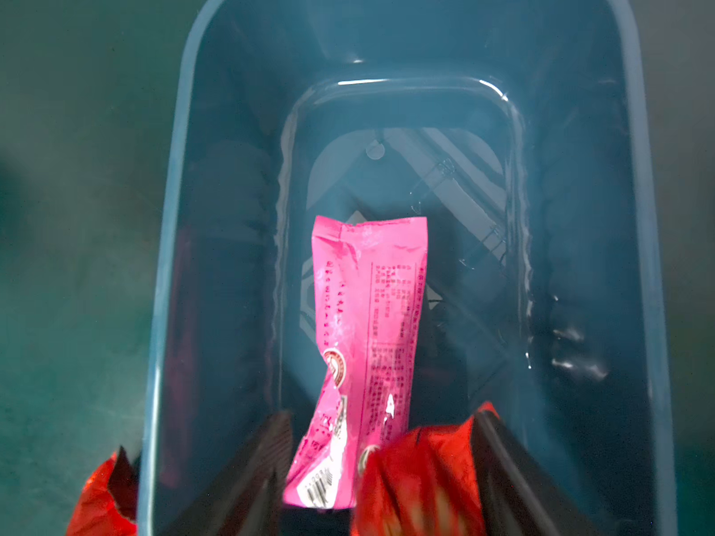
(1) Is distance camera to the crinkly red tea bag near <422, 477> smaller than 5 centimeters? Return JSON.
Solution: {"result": false}
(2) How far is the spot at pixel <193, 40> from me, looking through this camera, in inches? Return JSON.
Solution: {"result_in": 4.6}
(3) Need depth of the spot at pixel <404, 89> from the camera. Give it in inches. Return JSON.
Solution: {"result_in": 7.0}
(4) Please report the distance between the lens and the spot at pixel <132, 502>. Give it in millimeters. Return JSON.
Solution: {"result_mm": 146}
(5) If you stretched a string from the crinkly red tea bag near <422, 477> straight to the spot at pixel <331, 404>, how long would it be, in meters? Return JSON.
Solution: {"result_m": 0.041}
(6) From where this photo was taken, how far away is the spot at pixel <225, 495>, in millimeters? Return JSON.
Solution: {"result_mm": 63}
